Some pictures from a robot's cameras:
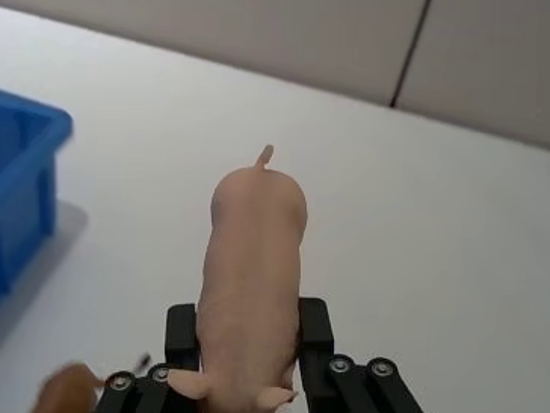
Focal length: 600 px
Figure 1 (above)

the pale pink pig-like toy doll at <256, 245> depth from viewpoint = 168 mm
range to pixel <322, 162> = 446 mm
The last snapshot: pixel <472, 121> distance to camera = 540 mm
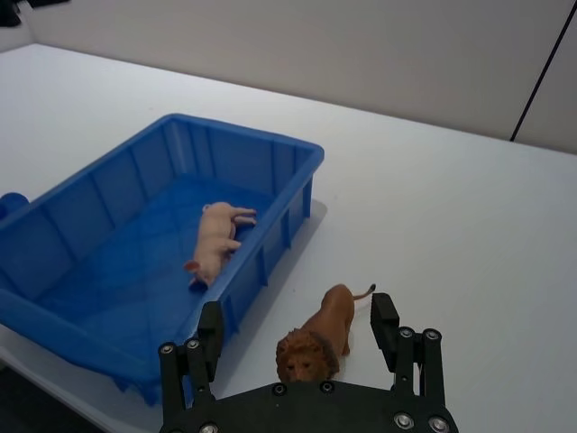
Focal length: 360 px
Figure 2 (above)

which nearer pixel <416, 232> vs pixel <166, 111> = Pixel <416, 232>
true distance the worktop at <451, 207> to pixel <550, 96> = 217 mm
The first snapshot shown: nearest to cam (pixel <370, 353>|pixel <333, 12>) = Pixel <370, 353>
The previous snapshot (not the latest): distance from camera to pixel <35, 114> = 301 mm
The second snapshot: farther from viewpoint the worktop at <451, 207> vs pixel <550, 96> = Pixel <550, 96>
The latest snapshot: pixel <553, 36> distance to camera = 403 mm
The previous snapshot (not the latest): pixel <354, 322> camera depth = 332 mm
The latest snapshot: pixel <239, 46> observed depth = 579 mm
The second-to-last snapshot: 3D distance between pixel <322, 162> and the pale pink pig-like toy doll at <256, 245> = 285 mm
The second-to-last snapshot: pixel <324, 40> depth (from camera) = 519 mm
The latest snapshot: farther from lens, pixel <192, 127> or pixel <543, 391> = Pixel <192, 127>
